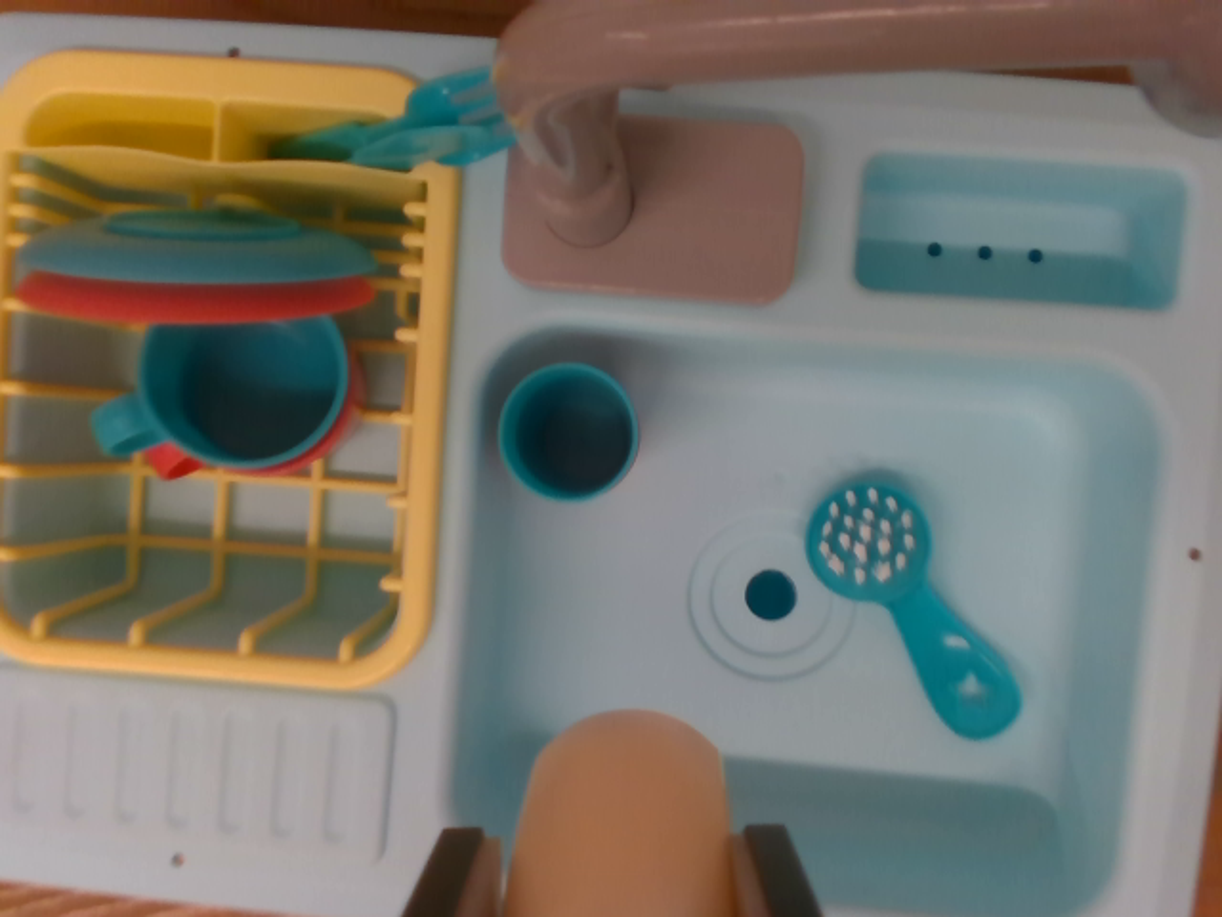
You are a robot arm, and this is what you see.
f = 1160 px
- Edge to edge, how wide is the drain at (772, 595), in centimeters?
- 1.7cm
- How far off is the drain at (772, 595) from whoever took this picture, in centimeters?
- 41.2cm
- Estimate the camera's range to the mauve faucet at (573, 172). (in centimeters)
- 26.2cm
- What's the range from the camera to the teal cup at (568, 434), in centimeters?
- 39.9cm
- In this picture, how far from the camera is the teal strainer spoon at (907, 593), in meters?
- 0.385m
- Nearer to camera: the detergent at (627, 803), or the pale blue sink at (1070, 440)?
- The detergent
